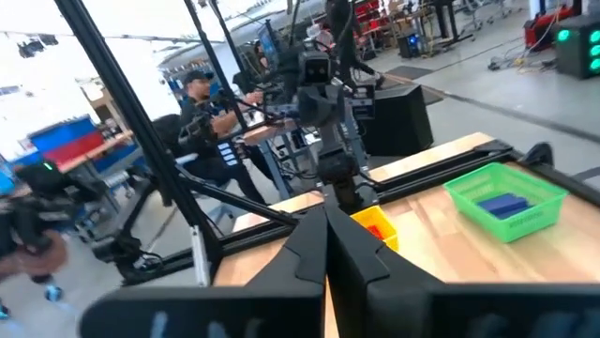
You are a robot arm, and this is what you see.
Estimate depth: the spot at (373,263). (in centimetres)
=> 6.5
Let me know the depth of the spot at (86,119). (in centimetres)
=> 370.9
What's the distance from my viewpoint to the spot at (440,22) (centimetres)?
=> 544.5
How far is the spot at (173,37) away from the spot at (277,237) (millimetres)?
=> 4192
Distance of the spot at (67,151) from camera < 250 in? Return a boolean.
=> true
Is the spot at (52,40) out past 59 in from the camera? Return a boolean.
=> true
